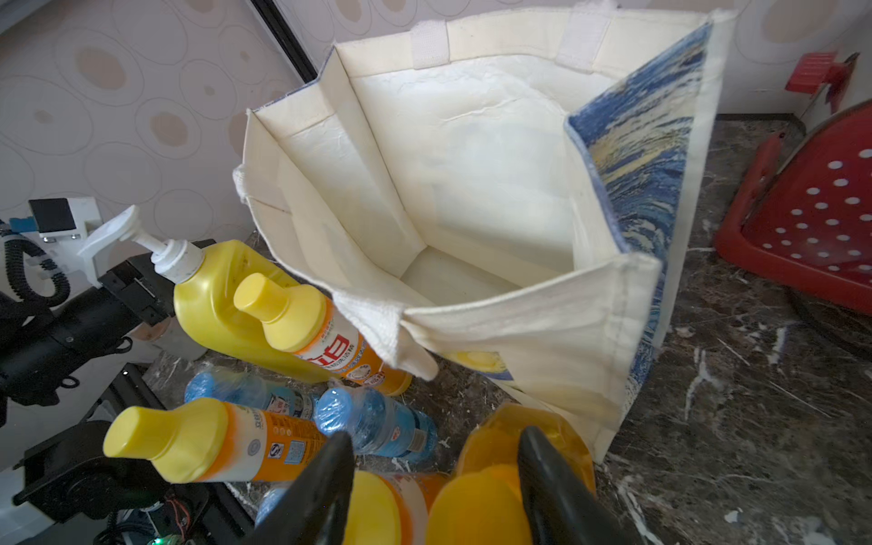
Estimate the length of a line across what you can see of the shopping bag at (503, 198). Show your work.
True size ≈ 33.6 cm
Edges: (245, 139), (687, 240)
Size in pixels = √((687 − 245)² + (240 − 139)²) = 453 px
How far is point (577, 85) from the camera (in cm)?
24.3
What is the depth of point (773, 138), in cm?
34.5
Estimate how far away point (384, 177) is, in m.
0.38
